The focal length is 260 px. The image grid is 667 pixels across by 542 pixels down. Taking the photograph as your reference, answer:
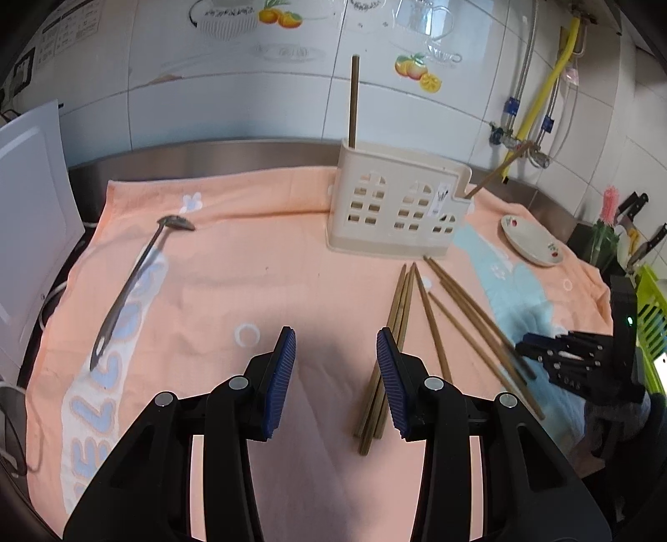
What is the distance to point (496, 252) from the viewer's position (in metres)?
0.438

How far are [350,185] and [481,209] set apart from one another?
0.403 m

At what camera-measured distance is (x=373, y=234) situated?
33.6cm

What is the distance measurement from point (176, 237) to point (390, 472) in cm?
36.1

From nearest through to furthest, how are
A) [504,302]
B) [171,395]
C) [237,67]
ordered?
[171,395]
[237,67]
[504,302]

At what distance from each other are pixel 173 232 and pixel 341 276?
238 millimetres

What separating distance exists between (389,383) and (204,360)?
182 mm

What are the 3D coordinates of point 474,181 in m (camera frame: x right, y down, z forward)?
(0.307, -0.194, 0.487)

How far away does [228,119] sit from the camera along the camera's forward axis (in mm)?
321

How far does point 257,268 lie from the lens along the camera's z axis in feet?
0.982

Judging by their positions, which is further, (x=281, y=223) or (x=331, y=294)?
(x=281, y=223)

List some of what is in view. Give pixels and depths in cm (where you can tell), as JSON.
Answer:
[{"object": "green basket", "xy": [655, 317]}, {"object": "yellow hose", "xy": [546, 84]}, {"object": "metal spoon", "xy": [129, 288], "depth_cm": 22.2}, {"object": "white appliance", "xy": [29, 217]}, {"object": "holder", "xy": [396, 204], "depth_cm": 30.6}]

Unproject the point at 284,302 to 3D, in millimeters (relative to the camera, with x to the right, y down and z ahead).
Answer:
(-54, 36, 269)

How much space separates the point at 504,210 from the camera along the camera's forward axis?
521mm

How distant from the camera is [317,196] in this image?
0.397 m

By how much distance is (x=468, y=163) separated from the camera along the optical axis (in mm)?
480

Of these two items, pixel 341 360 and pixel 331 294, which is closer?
pixel 341 360

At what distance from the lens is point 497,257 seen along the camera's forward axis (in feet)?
1.406
